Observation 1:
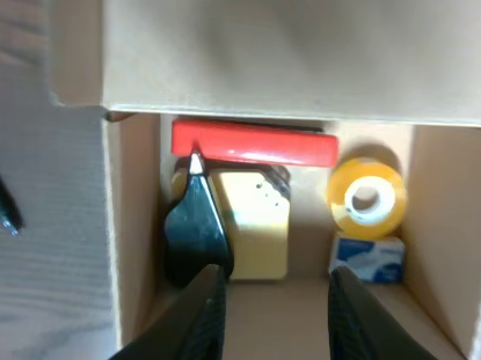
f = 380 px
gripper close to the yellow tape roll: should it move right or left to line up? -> Right
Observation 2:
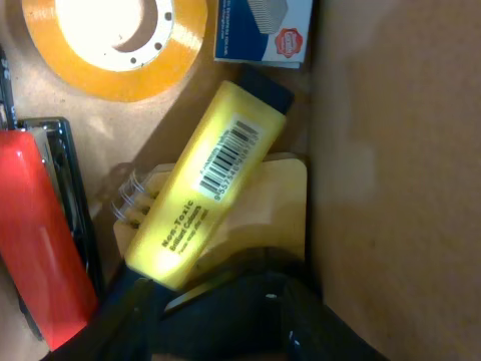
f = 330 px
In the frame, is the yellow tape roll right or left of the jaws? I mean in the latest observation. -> Left
